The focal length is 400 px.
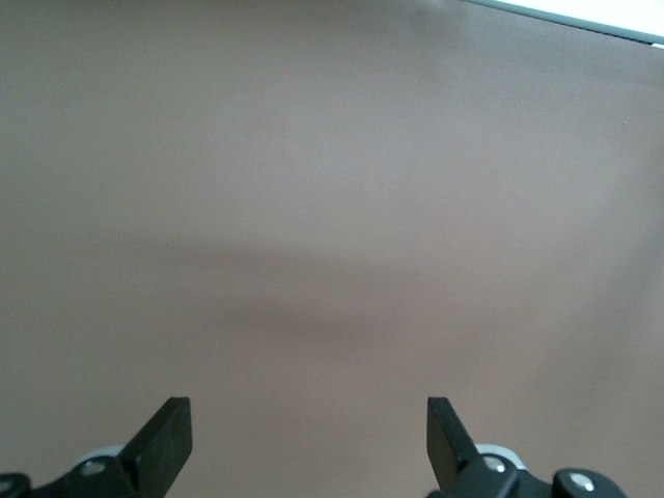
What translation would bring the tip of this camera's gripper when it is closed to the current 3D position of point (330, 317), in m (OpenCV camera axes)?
(0.004, 0.024, 0.376)

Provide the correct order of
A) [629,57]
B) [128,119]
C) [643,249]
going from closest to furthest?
[128,119] → [629,57] → [643,249]

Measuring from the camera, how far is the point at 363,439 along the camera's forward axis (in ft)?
1.86

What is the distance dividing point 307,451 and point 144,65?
546 mm

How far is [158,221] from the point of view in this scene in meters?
0.51

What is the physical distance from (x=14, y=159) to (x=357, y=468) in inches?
23.72

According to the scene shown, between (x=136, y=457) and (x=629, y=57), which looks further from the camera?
(x=629, y=57)

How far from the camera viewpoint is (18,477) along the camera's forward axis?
0.10 m

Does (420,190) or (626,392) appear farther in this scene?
(626,392)

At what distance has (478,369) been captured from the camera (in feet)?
1.85

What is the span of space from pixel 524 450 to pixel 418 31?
23.59 inches

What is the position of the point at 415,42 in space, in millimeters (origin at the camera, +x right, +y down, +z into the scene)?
(100, -262, 496)

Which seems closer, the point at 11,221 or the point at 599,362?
the point at 11,221

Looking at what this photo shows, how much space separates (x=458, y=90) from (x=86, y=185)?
1.571 feet

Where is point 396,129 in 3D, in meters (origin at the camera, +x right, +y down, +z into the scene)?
(0.078, -0.158, 0.509)

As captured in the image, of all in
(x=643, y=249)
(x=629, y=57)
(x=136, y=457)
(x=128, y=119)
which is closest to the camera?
(x=136, y=457)

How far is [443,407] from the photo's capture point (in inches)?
5.42

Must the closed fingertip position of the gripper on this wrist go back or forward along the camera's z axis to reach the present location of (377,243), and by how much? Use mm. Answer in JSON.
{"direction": "forward", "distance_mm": 365}

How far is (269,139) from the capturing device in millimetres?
500

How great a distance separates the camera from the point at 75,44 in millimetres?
468

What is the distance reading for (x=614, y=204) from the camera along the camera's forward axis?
54.4 cm

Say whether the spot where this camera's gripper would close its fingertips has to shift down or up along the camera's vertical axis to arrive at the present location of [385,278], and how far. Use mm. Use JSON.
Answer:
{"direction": "up", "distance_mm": 29}

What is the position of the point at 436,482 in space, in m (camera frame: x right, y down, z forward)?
(0.148, 0.337, 0.585)

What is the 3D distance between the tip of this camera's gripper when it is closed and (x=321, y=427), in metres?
0.44

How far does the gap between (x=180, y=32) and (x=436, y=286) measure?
451 millimetres

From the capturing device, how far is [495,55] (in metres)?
0.51

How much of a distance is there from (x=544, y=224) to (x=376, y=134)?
25.9 centimetres
